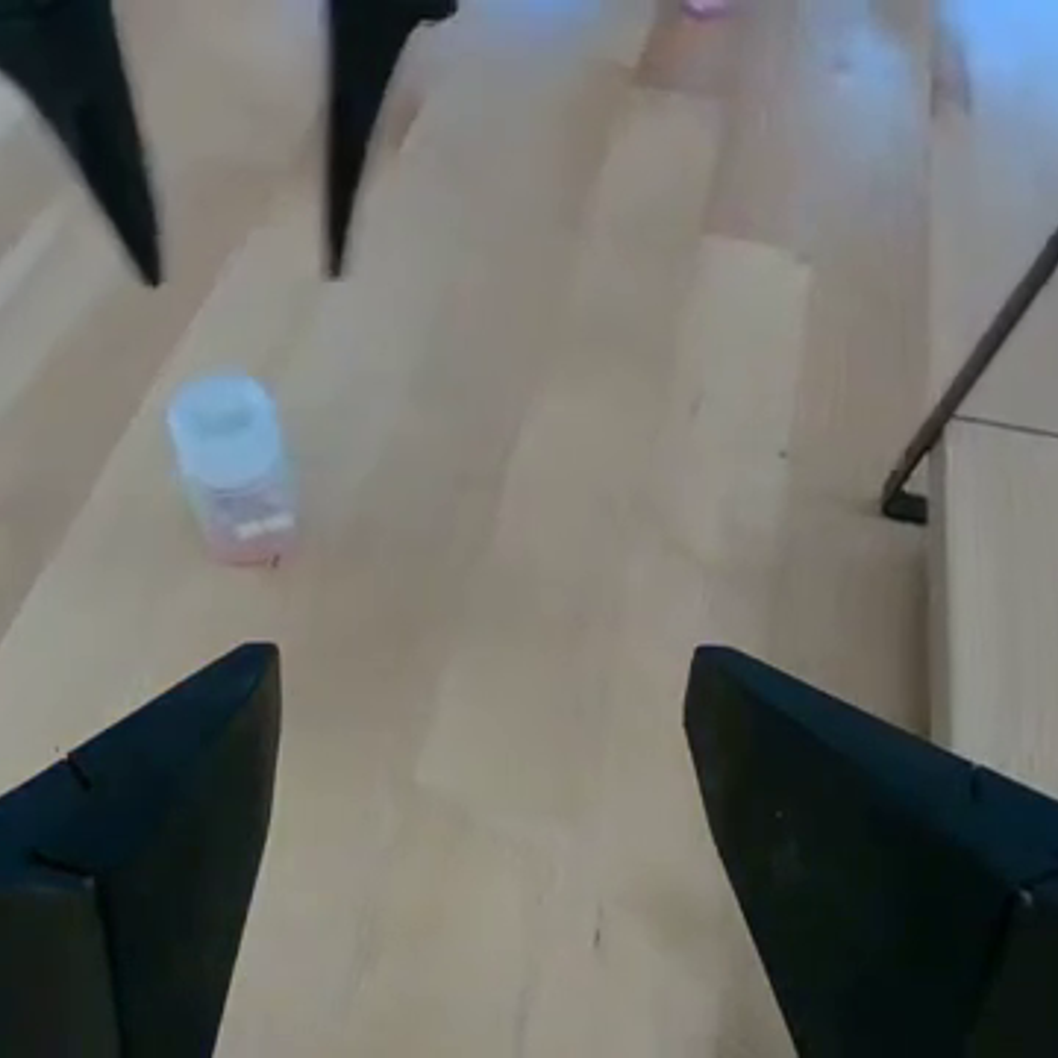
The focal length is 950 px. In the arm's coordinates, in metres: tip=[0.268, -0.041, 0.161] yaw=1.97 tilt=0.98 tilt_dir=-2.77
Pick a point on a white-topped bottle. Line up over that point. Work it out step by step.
White-topped bottle: at (221, 415)
Going straight down, the gripper lands at: (421, 1001)
Error right in the image ≈ -0.059 m
Error up in the image ≈ 0.150 m
Image right, in the arm's axes = (cos(yaw), sin(yaw)) = (cos(1.97), sin(1.97)) = (-0.389, 0.921)
Image up, in the arm's axes = (-sin(yaw), cos(yaw)) = (-0.921, -0.389)
Move = error right · image right + error up · image up = -0.059 · (-0.389, 0.921) + 0.150 · (-0.921, -0.389) = (-0.115, -0.113) m
New position = tip + move = (0.268, -0.041) + (-0.115, -0.113) = (0.153, -0.154) m
Distance to move = √((-0.115)² + (-0.113)²) = 0.161 m
Lined up before moving (within 0.02 m)? 0.161 ≥ 0.02, so no
